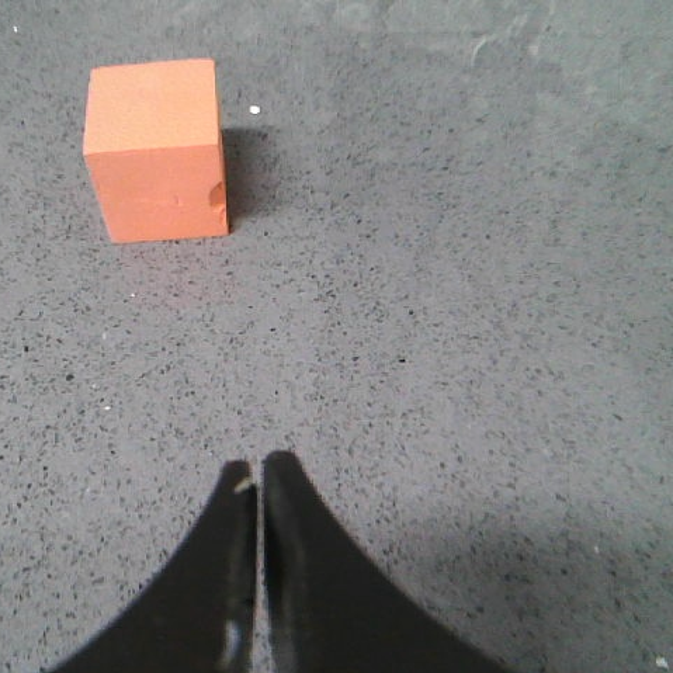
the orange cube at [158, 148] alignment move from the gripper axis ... 0.043 m to the left, then 0.037 m up
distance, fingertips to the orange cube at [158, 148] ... 0.218 m
